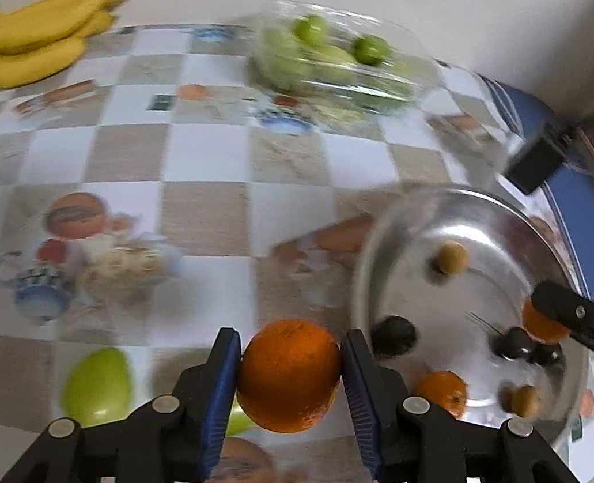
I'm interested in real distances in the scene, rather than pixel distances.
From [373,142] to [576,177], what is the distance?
0.365 m

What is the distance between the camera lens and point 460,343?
240mm

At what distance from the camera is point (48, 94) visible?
271 mm

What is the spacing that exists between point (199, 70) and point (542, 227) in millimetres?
407

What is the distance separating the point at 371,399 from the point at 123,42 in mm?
432

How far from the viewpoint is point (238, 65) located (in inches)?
13.37

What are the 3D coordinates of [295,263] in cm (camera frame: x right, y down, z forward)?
(-0.1, 1.5, 24.2)

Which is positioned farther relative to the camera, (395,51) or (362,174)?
(395,51)

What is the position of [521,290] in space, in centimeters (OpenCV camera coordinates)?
(20.5, 4.4, 27.4)

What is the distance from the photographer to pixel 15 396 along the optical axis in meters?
0.155

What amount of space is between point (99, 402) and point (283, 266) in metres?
0.145

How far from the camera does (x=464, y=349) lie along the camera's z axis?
0.238 m

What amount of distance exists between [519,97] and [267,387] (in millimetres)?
614

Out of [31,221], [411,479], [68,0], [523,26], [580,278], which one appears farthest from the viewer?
[523,26]

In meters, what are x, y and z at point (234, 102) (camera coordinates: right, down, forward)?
(-0.057, -0.128, 0.305)

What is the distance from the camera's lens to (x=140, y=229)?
228 millimetres

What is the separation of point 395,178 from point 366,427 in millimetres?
260

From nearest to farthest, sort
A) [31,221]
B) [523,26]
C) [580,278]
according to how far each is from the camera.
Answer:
1. [31,221]
2. [580,278]
3. [523,26]

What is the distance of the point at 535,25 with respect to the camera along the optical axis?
37.6 centimetres

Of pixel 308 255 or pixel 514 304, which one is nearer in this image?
pixel 308 255

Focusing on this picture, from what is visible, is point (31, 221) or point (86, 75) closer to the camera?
point (31, 221)

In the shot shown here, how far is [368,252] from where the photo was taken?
221 mm

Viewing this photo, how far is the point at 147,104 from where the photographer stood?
0.284 metres
